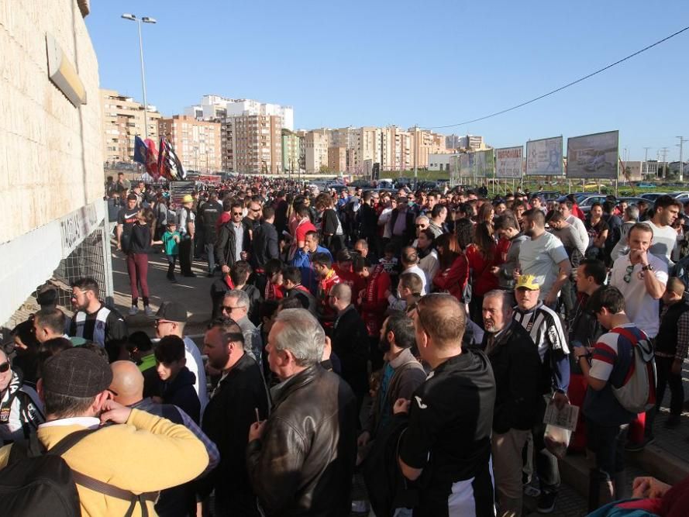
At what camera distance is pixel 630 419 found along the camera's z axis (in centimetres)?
366

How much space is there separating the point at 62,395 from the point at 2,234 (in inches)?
41.5

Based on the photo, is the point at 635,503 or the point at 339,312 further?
the point at 339,312

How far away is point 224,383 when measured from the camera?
10.8 feet

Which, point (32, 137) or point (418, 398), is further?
point (32, 137)

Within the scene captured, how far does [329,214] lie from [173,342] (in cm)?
844

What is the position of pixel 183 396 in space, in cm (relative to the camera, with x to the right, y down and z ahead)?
(-104, 89, 360)

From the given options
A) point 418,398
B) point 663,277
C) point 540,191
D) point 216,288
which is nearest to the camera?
point 418,398

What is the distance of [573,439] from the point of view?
4723mm

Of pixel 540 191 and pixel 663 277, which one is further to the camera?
pixel 540 191

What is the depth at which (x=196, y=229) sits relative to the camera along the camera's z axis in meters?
13.3

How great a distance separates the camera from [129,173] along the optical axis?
5849cm

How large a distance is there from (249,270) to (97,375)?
3.99 metres

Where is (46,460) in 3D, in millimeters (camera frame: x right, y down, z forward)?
(-942, 639, 1777)

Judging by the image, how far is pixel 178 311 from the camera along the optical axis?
4.51 m

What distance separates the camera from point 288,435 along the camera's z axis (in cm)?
250

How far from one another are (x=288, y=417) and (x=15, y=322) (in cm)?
801

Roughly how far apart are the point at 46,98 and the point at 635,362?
4592mm

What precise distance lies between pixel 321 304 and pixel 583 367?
121 inches

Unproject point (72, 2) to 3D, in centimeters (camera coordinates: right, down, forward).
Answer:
(-304, -286, 628)

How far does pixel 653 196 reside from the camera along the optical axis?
88.8 ft

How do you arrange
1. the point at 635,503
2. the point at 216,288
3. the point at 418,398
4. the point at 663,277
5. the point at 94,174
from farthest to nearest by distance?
the point at 94,174 → the point at 216,288 → the point at 663,277 → the point at 418,398 → the point at 635,503

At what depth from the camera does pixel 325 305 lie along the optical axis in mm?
6154
